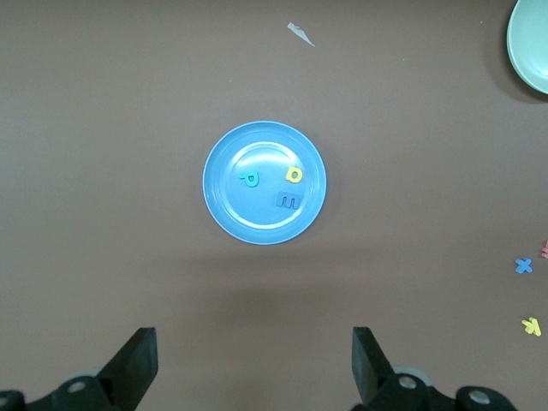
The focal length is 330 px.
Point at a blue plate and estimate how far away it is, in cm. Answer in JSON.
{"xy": [257, 221], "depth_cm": 55.3}
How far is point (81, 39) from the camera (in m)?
0.533
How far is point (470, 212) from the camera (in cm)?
56.5
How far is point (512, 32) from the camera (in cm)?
52.5
